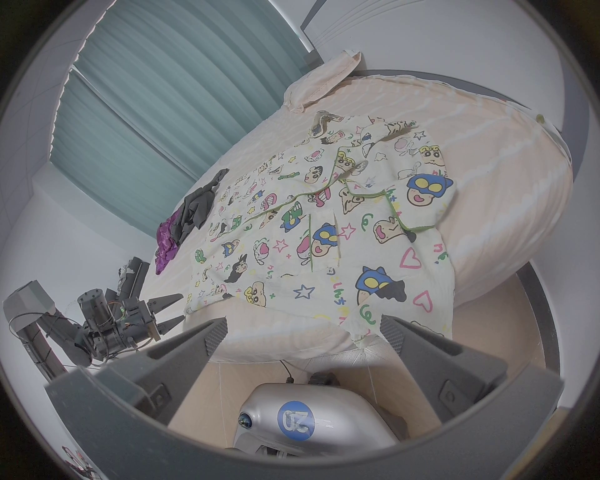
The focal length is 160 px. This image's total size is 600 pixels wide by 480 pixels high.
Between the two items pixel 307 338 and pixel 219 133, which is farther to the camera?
pixel 219 133

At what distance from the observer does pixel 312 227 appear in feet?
0.766

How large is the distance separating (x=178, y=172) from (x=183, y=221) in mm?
1465

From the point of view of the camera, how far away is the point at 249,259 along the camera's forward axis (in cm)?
28.5

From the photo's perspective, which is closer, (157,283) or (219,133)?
(157,283)

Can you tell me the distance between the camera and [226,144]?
1.431m

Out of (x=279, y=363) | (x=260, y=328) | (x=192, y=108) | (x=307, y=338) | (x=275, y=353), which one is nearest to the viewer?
(x=307, y=338)

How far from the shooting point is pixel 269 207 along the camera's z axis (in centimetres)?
32.1

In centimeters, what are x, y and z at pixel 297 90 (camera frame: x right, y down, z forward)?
(-0.9, -72.4, 60.8)

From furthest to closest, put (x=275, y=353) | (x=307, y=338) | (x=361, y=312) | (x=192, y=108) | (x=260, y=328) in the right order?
(x=192, y=108) → (x=275, y=353) → (x=260, y=328) → (x=307, y=338) → (x=361, y=312)

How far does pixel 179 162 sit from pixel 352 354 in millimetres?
2207

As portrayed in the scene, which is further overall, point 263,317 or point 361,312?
point 263,317

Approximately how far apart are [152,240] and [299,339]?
125.15 inches

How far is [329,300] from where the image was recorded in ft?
0.560

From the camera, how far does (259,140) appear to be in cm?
73.0

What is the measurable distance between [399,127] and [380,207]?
18.8cm

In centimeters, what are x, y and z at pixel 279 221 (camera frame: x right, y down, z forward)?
(-3.6, -3.3, 28.6)

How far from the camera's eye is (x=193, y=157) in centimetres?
144.5

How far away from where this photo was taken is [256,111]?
1.247 m

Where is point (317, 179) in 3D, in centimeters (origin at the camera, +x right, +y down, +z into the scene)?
(3.4, -11.2, 28.6)

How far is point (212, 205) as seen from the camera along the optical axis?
0.618 metres

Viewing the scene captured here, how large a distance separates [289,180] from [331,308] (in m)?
0.253

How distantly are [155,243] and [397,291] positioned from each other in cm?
326.1
